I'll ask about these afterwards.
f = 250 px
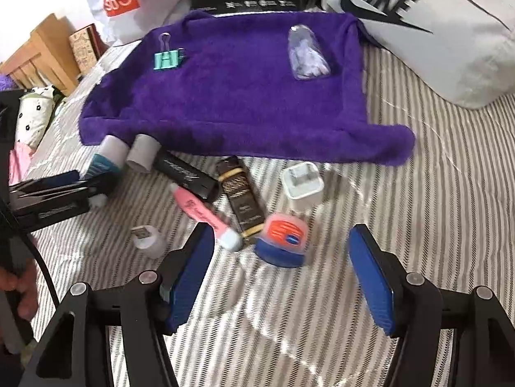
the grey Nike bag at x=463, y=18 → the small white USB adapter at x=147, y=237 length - 13 inches
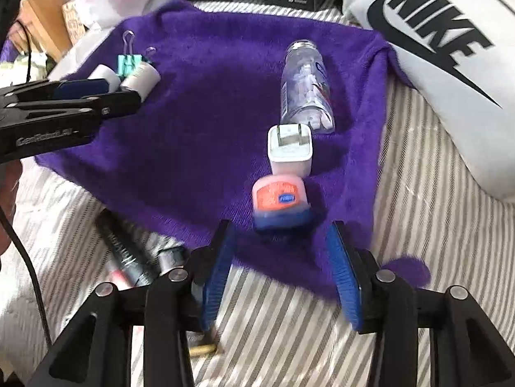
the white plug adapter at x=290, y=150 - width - 1 inch
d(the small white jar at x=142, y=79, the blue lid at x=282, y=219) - 7 inches
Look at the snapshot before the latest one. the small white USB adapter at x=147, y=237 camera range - 7 inches
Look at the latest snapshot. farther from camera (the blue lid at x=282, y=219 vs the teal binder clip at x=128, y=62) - the teal binder clip
